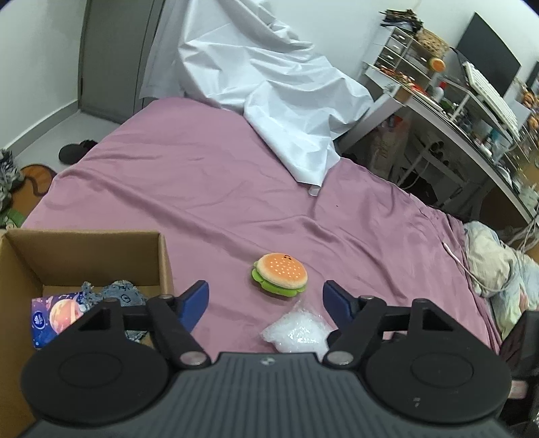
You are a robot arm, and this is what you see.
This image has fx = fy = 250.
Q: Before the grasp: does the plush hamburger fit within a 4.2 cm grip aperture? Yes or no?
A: no
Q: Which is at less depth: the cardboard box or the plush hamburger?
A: the cardboard box
